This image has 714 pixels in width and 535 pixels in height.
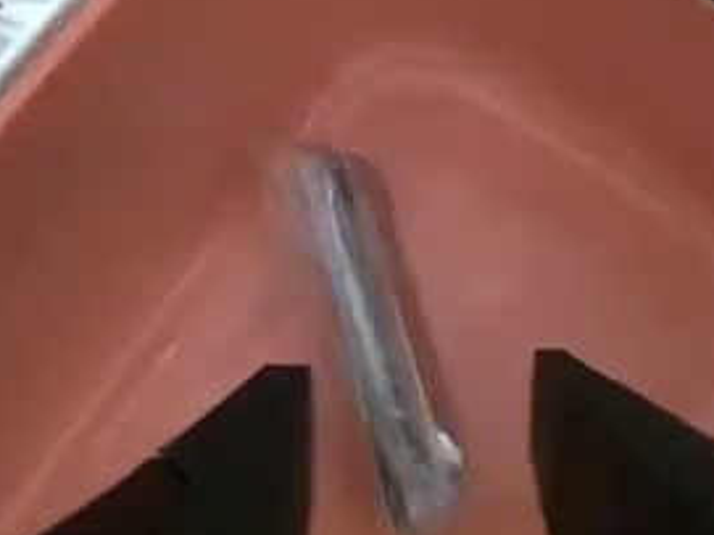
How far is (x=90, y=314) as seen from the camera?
17.2cm

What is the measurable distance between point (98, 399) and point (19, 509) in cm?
2.6

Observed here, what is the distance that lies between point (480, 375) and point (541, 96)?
6.3 centimetres

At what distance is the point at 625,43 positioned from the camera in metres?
0.167

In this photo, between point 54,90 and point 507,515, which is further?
point 507,515

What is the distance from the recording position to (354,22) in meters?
0.177

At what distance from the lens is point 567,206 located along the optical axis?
0.193 meters

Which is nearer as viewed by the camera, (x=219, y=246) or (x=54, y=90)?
(x=54, y=90)

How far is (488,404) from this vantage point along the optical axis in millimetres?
184

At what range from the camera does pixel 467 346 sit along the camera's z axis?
0.186 meters

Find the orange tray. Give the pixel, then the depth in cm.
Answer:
(596, 93), 18.3 cm

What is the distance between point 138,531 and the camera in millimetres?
62

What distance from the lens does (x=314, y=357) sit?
0.183 meters

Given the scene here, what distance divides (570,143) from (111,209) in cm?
10.3

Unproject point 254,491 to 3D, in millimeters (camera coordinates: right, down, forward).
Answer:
(-8, 18, 70)

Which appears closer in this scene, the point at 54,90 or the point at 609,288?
the point at 54,90

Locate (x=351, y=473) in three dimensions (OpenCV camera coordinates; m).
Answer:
(-0.001, 0.042, 0.179)

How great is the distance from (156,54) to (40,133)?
0.079 ft
